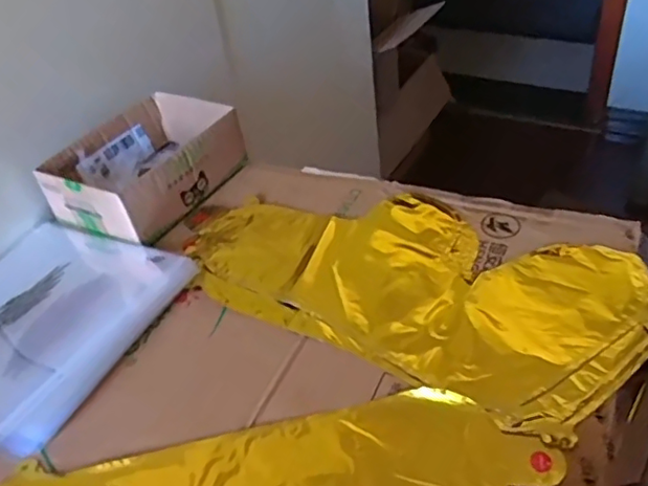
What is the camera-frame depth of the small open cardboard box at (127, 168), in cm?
68.7
